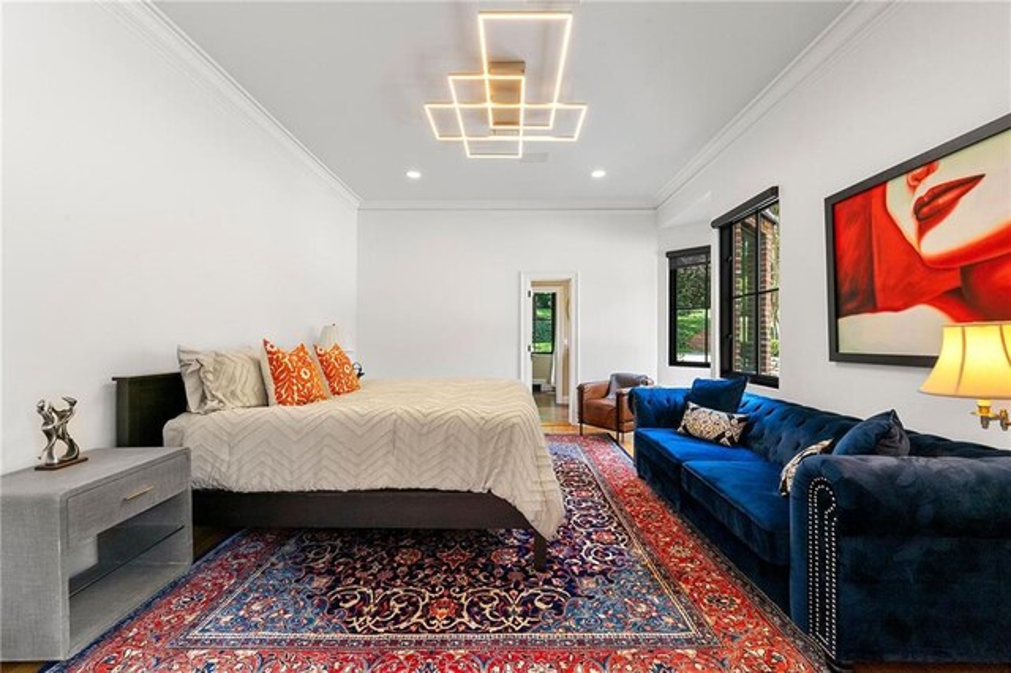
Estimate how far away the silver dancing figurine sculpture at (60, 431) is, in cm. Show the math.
Edges: (62, 398), (61, 468)
Physical size ~ 28.9 cm
Size in the image = sqrt((62 - 61)**2 + (468 - 398)**2) = 70 px
Focal length ~ 450 px
Depth = focal length * physical size / size in the image = 450 * 28.9 / 70 = 185.8 cm
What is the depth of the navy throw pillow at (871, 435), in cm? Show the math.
Edges: (832, 448), (910, 448)
Physical size ~ 30.3 cm
Size in the image = 910 - 832 = 78 px
Depth = focal length * physical size / size in the image = 450 * 30.3 / 78 = 174.8 cm
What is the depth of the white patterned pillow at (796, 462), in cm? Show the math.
Edges: (832, 438), (780, 495)
Physical size ~ 35.0 cm
Size in the image = sqrt((832 - 780)**2 + (495 - 438)**2) = 77 px
Depth = focal length * physical size / size in the image = 450 * 35.0 / 77 = 204.5 cm
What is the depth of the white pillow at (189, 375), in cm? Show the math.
Edges: (190, 348), (192, 412)
Physical size ~ 36.4 cm
Size in the image = sqrt((192 - 190)**2 + (412 - 348)**2) = 64 px
Depth = focal length * physical size / size in the image = 450 * 36.4 / 64 = 255.9 cm
